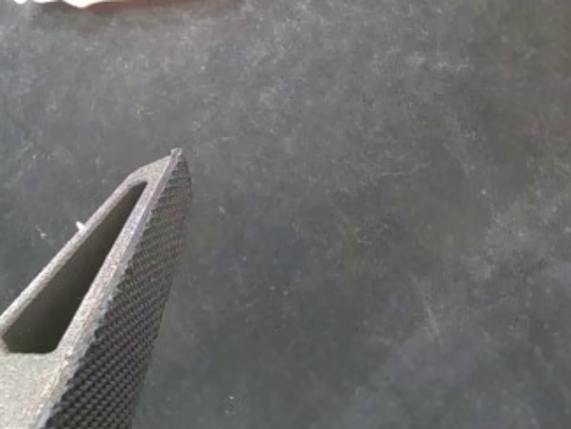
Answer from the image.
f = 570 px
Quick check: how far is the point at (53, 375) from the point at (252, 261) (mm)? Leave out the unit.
177

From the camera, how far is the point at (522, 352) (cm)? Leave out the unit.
22.0

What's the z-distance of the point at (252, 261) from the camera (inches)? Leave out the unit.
10.2

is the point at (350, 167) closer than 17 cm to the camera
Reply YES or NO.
NO.

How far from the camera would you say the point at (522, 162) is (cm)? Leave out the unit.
23.8

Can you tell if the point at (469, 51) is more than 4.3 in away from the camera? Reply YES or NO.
YES.

